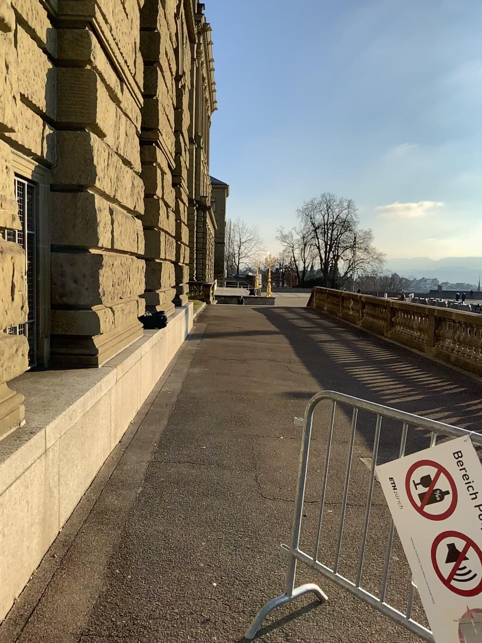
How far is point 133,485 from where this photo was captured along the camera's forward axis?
12.6ft

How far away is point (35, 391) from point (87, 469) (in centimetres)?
65

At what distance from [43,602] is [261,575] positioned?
3.59 feet

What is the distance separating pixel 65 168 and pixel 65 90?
2.05 ft

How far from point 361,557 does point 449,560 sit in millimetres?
1300

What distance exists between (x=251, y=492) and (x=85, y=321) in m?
2.05

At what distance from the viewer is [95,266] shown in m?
4.66

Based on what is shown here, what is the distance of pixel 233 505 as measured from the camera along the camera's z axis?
3.62 meters

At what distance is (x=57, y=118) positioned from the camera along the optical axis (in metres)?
4.39

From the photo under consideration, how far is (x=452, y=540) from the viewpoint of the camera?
1.90 meters

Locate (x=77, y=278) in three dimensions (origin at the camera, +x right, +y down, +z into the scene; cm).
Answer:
(-140, -31, 458)

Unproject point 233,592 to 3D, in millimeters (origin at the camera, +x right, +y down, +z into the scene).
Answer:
(-33, 1403, 2684)

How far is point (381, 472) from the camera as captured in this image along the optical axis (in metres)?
2.14

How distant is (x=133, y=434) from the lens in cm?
490

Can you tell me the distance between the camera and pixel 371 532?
3312 millimetres

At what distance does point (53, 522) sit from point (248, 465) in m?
1.79

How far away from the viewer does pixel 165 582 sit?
8.95ft

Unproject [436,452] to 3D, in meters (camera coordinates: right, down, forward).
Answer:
(0.73, 0.51, 1.97)
